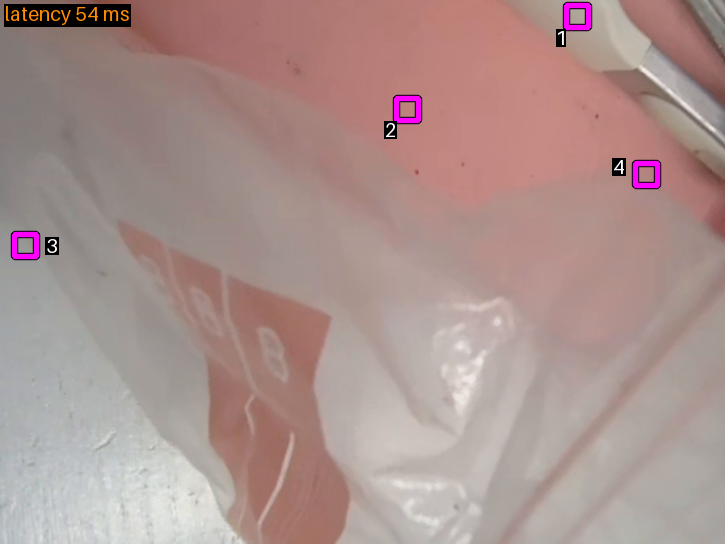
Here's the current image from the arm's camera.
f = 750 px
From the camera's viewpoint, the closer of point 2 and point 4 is point 2.
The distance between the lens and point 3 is sixteen centimetres.
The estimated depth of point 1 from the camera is nineteen centimetres.
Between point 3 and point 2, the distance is nine centimetres.
